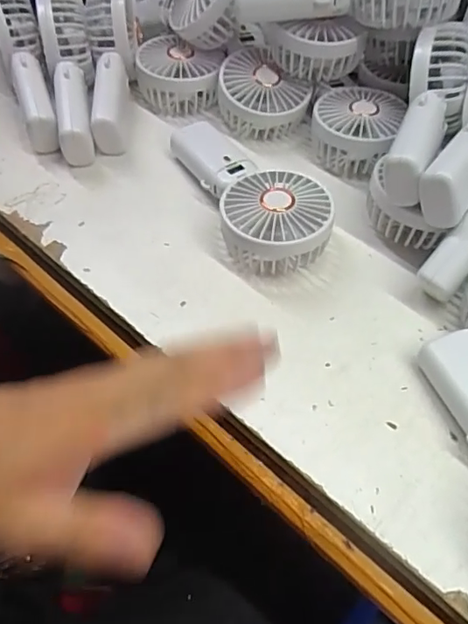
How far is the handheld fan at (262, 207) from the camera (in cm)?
42.5
